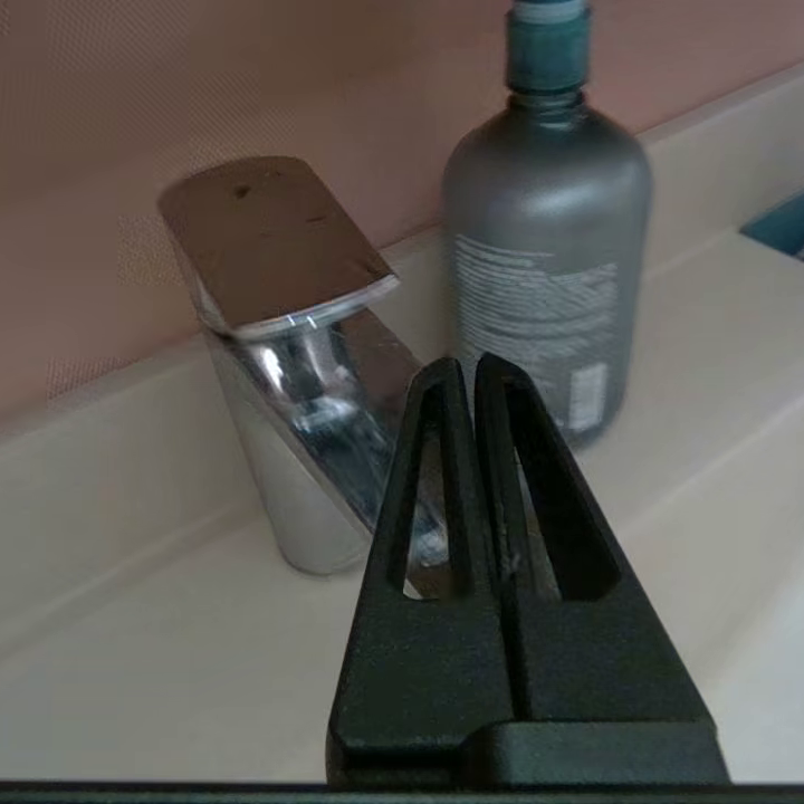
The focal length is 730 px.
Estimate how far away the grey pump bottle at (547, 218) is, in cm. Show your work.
Physical size ≈ 7.3 cm
Opposite edges: (443, 204), (647, 232)
Apparent size = √((647 − 443)² + (232 − 204)²) = 206 px
Distance = focal length × physical size ÷ apparent size = 730 × 7.3 ÷ 206 = 25.9 cm
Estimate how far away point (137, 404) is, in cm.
29.0
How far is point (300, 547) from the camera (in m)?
0.294
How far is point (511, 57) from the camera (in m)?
0.229
